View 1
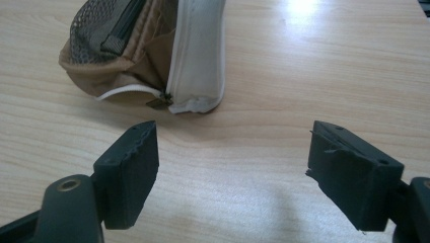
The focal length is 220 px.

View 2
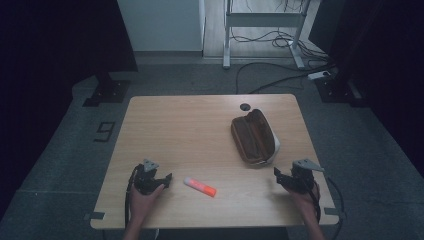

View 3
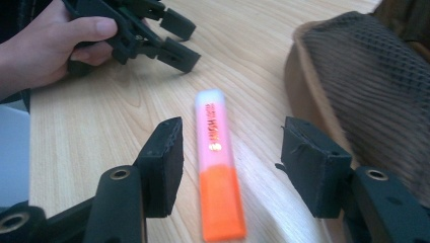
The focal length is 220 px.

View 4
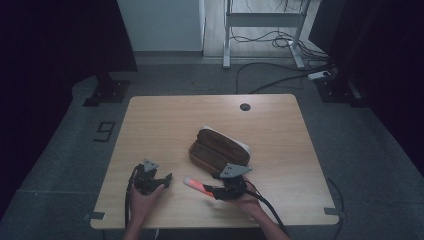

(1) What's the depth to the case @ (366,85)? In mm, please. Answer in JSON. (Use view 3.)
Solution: {"result_mm": 126}
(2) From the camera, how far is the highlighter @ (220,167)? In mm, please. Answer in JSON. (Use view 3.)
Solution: {"result_mm": 141}
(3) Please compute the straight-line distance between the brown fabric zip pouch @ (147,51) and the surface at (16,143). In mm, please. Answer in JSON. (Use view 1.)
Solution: {"result_mm": 125}
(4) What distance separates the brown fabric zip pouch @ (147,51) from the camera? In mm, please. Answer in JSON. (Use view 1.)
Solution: {"result_mm": 130}
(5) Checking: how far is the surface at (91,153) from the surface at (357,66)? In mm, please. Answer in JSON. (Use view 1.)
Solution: {"result_mm": 219}
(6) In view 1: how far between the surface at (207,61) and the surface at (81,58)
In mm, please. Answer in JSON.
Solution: {"result_mm": 86}
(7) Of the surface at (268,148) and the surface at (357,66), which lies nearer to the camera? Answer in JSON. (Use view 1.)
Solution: {"result": "surface at (268,148)"}
